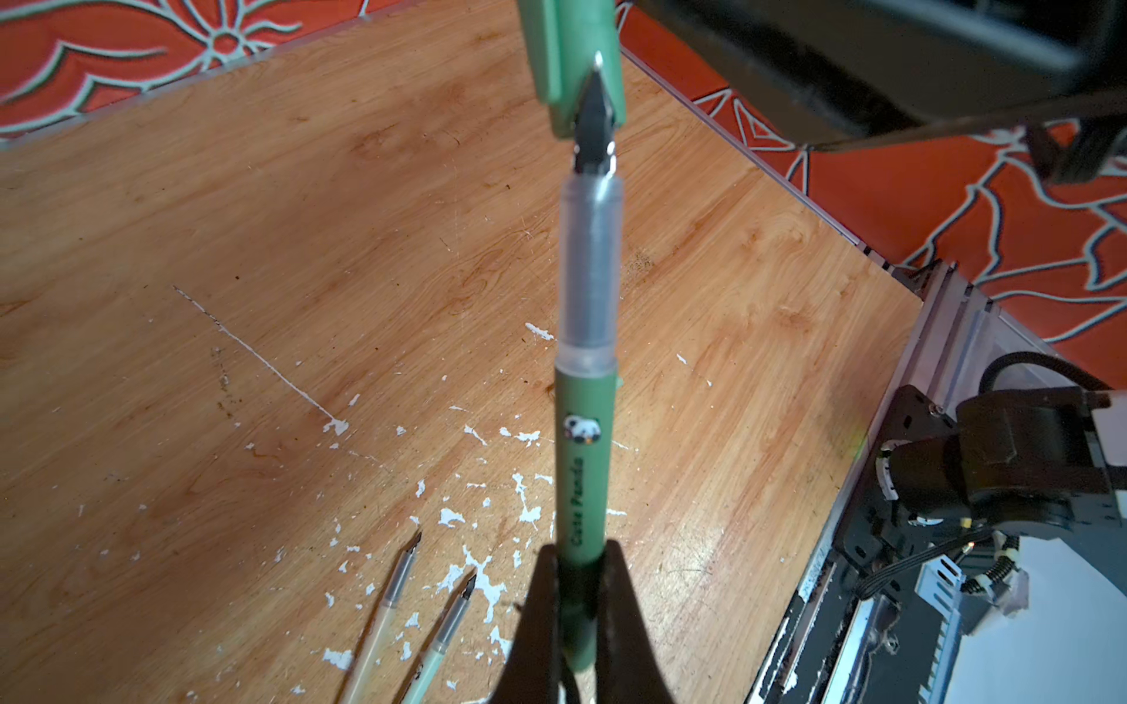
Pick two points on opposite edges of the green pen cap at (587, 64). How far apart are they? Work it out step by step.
True span: about 1.3 cm
Opposite edges: (530, 70), (620, 61)
Span in the image = sqrt((620 - 530)^2 + (70 - 61)^2) = 90 px
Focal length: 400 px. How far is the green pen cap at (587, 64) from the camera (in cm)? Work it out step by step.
Distance = focal length * true span / span in the image = 400 * 1.3 / 90 = 5.8 cm
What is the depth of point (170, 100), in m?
0.38
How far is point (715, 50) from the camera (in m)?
0.08
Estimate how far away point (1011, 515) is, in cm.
26.6
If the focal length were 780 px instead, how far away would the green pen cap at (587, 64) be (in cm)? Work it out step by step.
Distance = focal length * true span / span in the image = 780 * 1.3 / 90 = 11.3 cm
